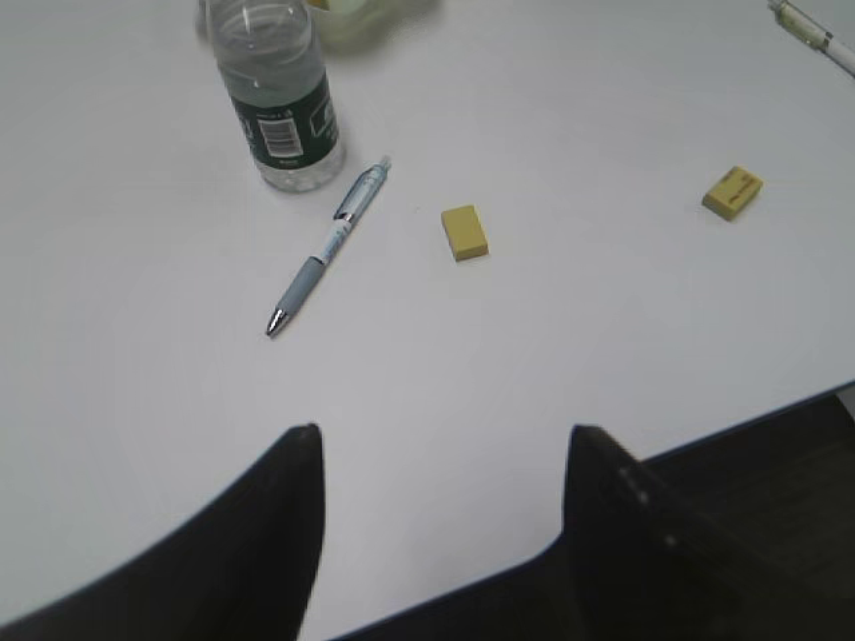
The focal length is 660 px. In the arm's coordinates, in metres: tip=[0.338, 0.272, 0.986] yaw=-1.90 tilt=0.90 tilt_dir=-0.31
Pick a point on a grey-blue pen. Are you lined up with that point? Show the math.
Grey-blue pen: at (372, 179)
Going straight down, the gripper lands at: (442, 603)
Gap right in the image ≈ -0.046 m
Gap up in the image ≈ 0.256 m
Image right, in the arm's axes = (cos(yaw), sin(yaw)) = (cos(-1.90), sin(-1.90)) = (-0.323, -0.946)
Image up, in the arm's axes = (-sin(yaw), cos(yaw)) = (0.946, -0.323)
Move = gap right * image right + gap up * image up = -0.046 * (-0.323, -0.946) + 0.256 * (0.946, -0.323) = (0.257, -0.039) m
New position = tip + move = (0.338, 0.272) + (0.257, -0.039) = (0.595, 0.233) m
Length of the move = sqrt(0.257^2 + (-0.039)^2) = 0.260 m
Lined up (within 0.02 m)? 0.260 >= 0.02, so no
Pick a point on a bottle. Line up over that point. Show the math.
Bottle: at (262, 40)
Going straight down, the gripper lands at: (442, 603)
Gap right in the image ≈ -0.095 m
Gap up in the image ≈ 0.261 m
Image right, in the arm's axes = (cos(yaw), sin(yaw)) = (cos(-1.90), sin(-1.90)) = (-0.323, -0.946)
Image up, in the arm's axes = (-sin(yaw), cos(yaw)) = (0.946, -0.323)
Move = gap right * image right + gap up * image up = -0.095 * (-0.323, -0.946) + 0.261 * (0.946, -0.323) = (0.278, 0.006) m
New position = tip + move = (0.338, 0.272) + (0.278, 0.006) = (0.616, 0.278) m
Length of the move = sqrt(0.278^2 + 0.006^2) = 0.278 m
Lined up before moving (within 0.02 m)? 0.278 >= 0.02, so no
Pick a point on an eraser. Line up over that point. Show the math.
Eraser: at (461, 223)
Going straight down, the gripper lands at: (442, 603)
Gap right in the image ≈ 0.013 m
Gap up in the image ≈ 0.213 m
Image right, in the arm's axes = (cos(yaw), sin(yaw)) = (cos(-1.90), sin(-1.90)) = (-0.323, -0.946)
Image up, in the arm's axes = (-sin(yaw), cos(yaw)) = (0.946, -0.323)
Move = gap right * image right + gap up * image up = 0.013 * (-0.323, -0.946) + 0.213 * (0.946, -0.323) = (0.197, -0.081) m
New position = tip + move = (0.338, 0.272) + (0.197, -0.081) = (0.535, 0.191) m
Length of the move = sqrt(0.197^2 + (-0.081)^2) = 0.213 m
Lined up before moving (within 0.02 m)? 0.213 >= 0.02, so no
